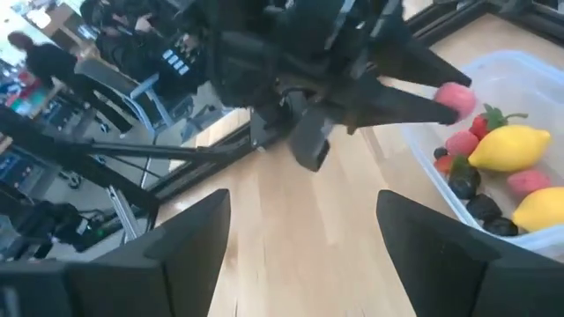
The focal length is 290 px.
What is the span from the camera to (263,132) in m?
0.519

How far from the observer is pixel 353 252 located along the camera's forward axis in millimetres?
322

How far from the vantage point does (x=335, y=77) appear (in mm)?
204

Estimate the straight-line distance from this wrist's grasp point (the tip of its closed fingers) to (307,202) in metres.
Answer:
0.301

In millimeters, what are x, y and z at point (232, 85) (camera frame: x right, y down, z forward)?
(-38, -55, 215)

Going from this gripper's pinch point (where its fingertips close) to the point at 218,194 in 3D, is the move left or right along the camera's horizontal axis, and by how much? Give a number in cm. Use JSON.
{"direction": "left", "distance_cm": 3.2}

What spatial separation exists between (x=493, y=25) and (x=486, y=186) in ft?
0.852

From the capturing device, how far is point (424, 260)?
0.258ft

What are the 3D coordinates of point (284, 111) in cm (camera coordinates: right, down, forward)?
(0.4, -8.6, 51.1)

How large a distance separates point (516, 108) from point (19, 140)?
2.327 feet

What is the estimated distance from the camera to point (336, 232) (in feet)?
1.148

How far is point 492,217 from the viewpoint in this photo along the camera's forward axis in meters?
0.250

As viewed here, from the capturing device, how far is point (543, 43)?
0.334 metres

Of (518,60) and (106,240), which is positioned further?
(106,240)

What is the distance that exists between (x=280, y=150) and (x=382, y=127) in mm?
183

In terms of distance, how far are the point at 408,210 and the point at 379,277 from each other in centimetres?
23.7

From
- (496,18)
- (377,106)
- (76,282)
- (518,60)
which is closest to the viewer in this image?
(76,282)

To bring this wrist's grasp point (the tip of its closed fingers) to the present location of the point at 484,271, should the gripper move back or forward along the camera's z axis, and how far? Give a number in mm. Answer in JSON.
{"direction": "back", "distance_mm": 50}

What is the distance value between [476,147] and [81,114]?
4206 mm

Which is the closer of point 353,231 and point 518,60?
point 518,60

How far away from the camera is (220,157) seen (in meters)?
0.563

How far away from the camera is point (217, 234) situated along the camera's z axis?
0.288ft

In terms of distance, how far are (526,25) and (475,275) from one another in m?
0.437

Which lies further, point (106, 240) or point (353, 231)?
point (106, 240)

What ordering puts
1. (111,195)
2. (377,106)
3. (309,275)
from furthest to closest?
(111,195) → (309,275) → (377,106)

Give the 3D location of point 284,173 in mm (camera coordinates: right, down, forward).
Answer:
(3, 22, 470)

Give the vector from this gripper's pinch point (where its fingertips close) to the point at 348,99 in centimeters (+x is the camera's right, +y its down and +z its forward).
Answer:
(3.6, -6.1, 9.3)
